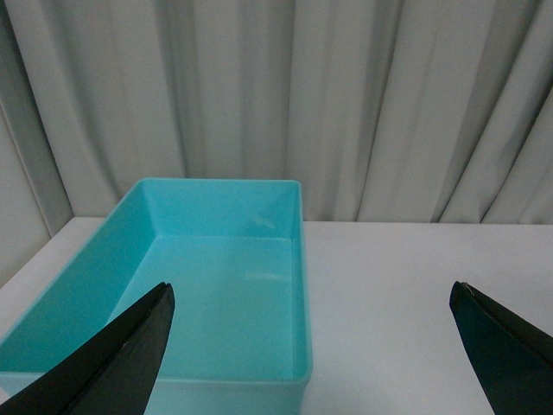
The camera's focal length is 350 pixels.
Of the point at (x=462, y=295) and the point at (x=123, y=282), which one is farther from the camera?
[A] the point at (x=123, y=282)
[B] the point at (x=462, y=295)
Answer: A
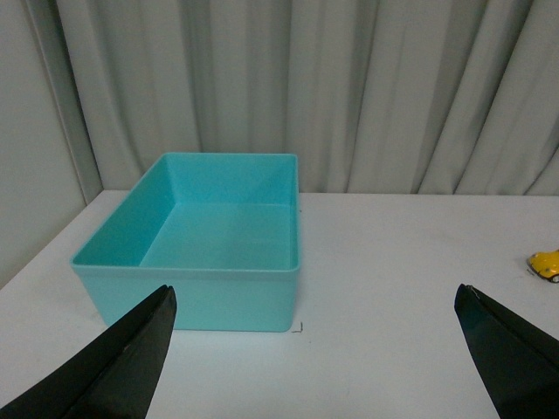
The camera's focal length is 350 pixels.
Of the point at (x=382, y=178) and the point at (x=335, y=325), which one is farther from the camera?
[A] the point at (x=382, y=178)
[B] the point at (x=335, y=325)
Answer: A
